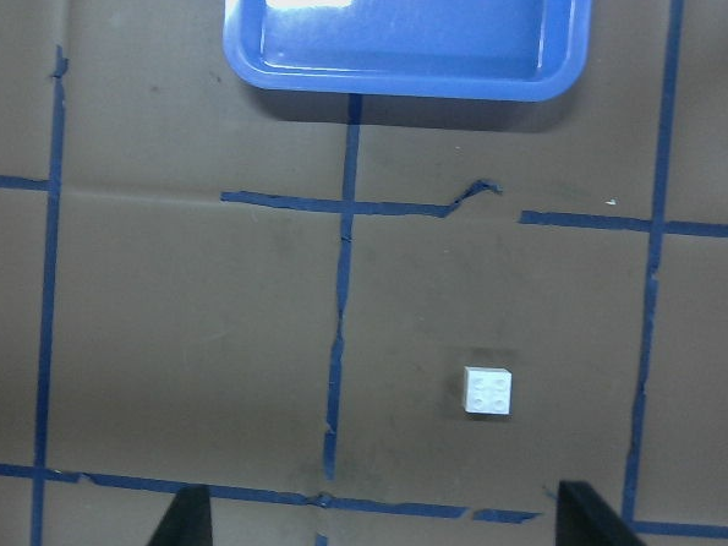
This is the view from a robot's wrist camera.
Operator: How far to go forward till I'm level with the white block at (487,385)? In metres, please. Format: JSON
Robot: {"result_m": 0.266}
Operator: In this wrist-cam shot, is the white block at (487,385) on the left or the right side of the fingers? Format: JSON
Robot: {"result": "right"}
